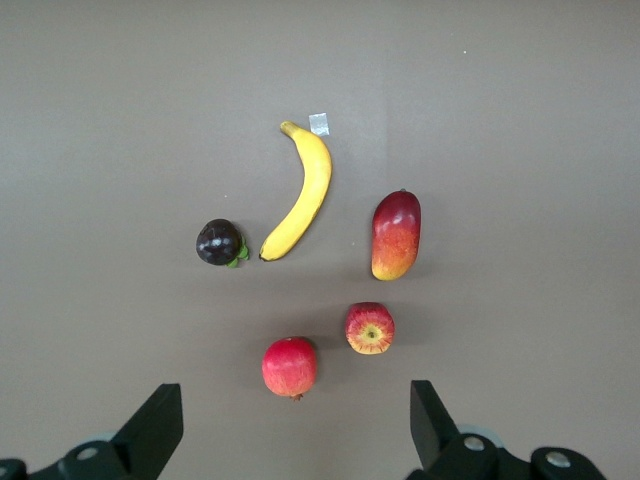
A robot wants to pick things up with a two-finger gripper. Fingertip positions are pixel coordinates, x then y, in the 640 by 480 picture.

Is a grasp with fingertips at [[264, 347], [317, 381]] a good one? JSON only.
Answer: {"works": true}

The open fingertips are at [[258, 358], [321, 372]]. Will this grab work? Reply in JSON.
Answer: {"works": true}

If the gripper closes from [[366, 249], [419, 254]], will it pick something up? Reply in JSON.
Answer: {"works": true}

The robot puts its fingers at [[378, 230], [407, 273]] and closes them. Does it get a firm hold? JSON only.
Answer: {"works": false, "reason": "finger_hits_object"}

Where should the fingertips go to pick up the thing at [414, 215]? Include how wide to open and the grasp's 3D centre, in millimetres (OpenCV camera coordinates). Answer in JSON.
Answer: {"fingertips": [[364, 234], [425, 234]], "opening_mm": 82, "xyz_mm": [97, -13, 524]}

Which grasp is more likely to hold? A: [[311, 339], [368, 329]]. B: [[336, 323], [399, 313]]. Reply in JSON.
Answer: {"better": "B", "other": "finger_hits_object"}

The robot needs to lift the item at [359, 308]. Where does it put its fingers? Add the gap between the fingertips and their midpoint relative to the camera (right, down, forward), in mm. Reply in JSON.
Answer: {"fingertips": [[339, 332], [399, 317]], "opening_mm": 85, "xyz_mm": [64, 112, 538]}

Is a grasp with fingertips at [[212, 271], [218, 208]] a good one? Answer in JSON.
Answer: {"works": true}

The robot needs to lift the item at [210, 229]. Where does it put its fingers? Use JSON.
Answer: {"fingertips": [[208, 213], [239, 268]]}

